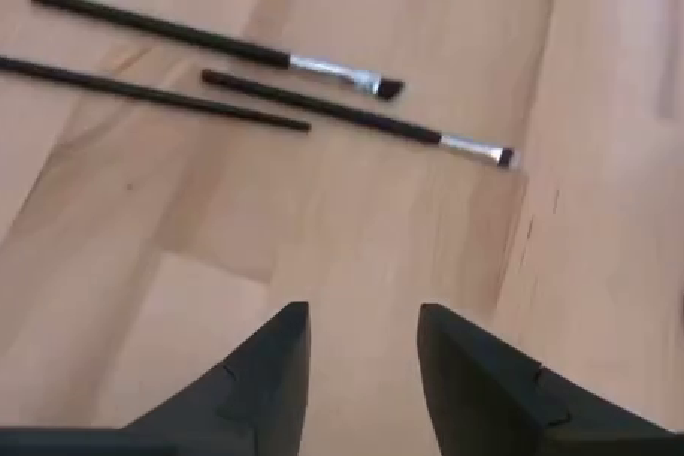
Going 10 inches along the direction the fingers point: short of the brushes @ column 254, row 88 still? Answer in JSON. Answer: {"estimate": false}
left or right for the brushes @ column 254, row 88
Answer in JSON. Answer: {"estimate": "left"}
